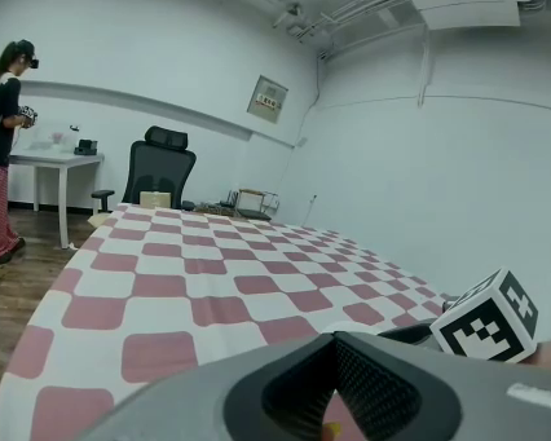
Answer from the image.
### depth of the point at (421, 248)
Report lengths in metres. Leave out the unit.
1.22

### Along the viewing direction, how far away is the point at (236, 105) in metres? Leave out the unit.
2.49

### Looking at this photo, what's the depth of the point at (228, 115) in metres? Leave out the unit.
2.51

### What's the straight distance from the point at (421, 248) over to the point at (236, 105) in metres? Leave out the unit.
2.73

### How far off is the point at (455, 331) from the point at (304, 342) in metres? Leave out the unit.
0.13

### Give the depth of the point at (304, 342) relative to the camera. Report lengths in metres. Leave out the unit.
0.09

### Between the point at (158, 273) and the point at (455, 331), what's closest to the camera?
point at (455, 331)

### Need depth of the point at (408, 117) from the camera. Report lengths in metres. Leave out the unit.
1.46

